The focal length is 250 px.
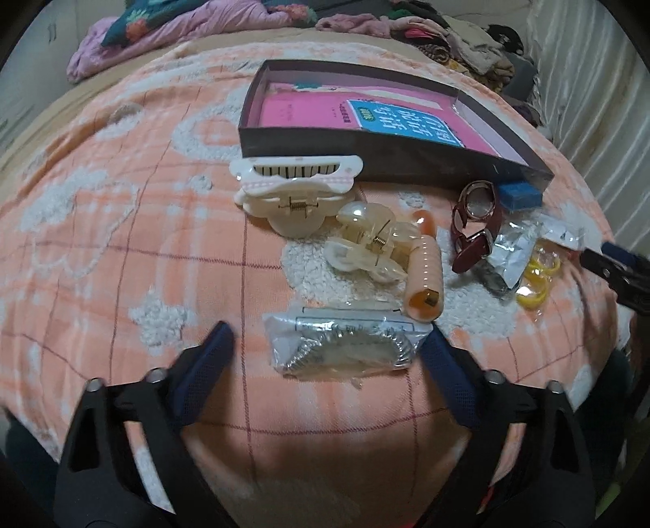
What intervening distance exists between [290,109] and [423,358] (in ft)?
0.802

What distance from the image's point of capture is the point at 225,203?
0.469 ft

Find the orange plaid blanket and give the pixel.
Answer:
(102, 252)

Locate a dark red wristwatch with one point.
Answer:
[473, 226]

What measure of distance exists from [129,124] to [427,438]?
395 millimetres

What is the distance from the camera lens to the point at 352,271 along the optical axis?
0.436ft

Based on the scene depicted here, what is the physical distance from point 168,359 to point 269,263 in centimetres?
7.2

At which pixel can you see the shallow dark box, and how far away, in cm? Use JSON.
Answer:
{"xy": [386, 159], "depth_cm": 15.1}

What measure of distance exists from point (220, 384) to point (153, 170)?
164 millimetres

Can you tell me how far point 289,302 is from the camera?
0.389 ft

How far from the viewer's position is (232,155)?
172mm

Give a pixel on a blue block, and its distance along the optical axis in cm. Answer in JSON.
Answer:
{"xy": [520, 197], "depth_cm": 15.7}

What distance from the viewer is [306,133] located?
130 mm

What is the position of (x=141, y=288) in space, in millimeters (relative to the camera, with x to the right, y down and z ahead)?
(-98, 16, 108)

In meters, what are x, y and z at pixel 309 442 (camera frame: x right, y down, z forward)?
(-0.007, 0.080, 0.088)

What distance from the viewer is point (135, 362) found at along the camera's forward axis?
0.296 feet

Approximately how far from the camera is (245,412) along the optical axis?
9.1 centimetres

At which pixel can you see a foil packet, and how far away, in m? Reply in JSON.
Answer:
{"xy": [510, 254], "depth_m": 0.134}

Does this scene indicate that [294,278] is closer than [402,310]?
No

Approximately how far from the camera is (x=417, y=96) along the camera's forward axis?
0.988ft

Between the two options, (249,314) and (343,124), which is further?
(343,124)

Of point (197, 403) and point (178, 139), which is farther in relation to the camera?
point (178, 139)

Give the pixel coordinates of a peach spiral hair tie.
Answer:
(425, 272)
